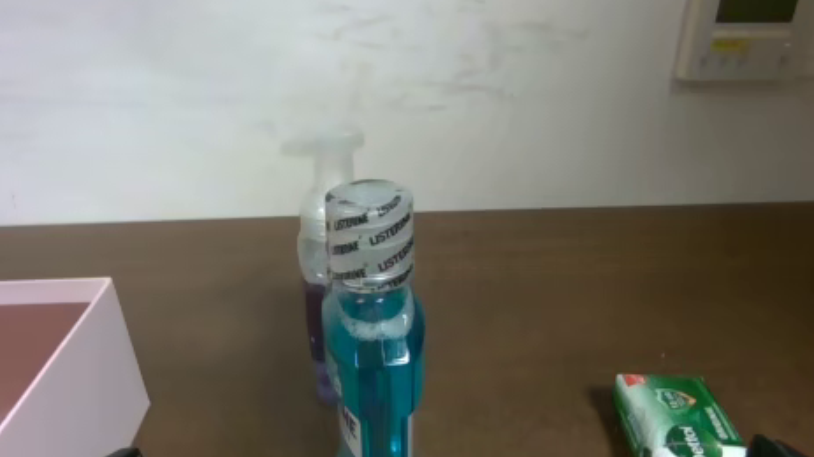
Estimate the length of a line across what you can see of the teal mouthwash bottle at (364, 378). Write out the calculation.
Actual span ≈ 3.5 cm
Edges: (331, 381), (423, 373)
Span in pixels = √((423 − 331)² + (381 − 373)²) = 92 px
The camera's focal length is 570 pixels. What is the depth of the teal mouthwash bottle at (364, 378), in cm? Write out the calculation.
Depth = focal length × actual span / span in pixels = 570 × 3.5 / 92 = 21.7 cm
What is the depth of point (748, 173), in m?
0.67
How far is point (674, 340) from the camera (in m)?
0.43
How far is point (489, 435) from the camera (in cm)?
34.0
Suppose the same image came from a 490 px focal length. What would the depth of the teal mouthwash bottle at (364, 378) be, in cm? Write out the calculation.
Depth = focal length × actual span / span in pixels = 490 × 3.5 / 92 = 18.6 cm
